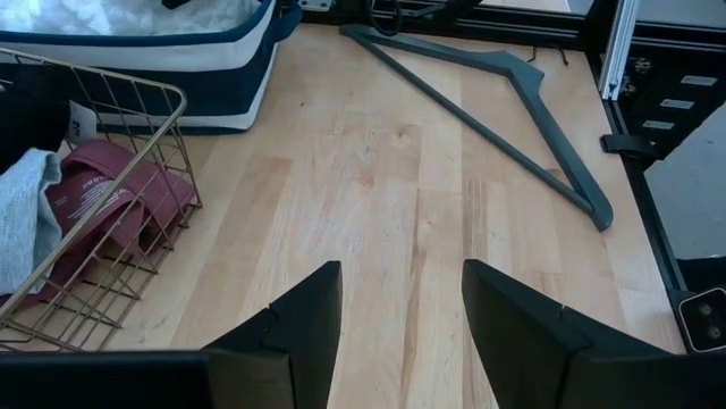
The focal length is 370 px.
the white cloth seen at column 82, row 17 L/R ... Left
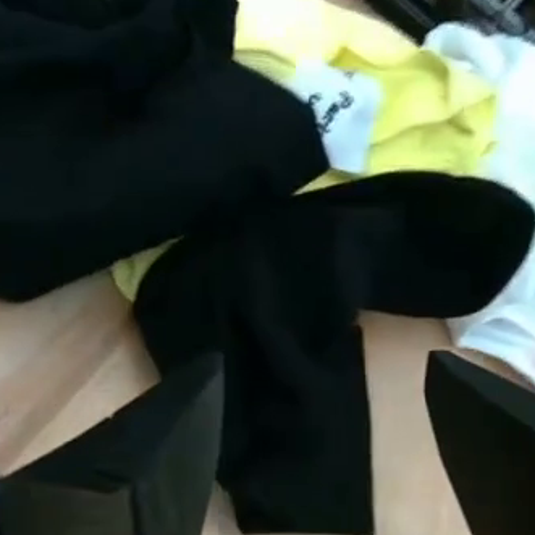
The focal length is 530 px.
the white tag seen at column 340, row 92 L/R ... Right
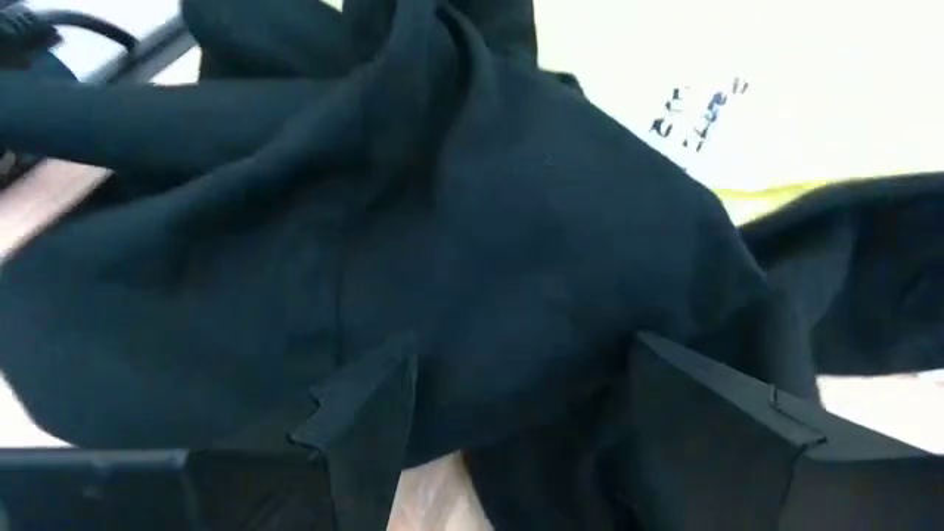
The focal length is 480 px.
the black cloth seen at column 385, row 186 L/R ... Left
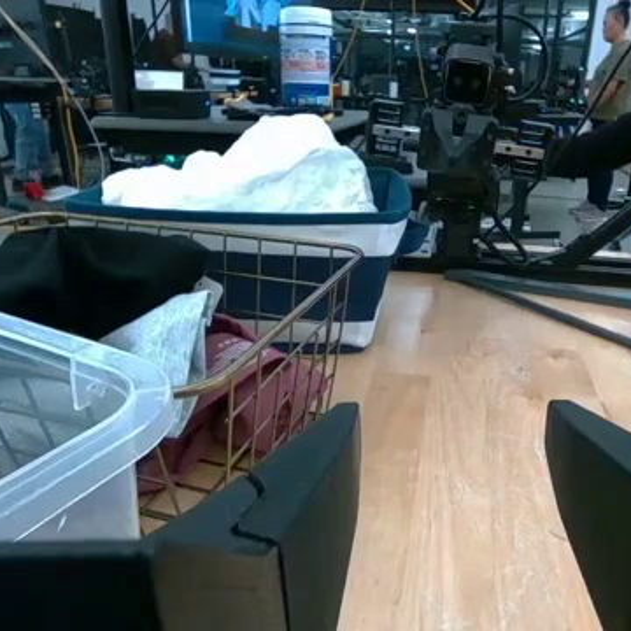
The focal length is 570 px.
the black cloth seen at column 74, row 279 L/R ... Left
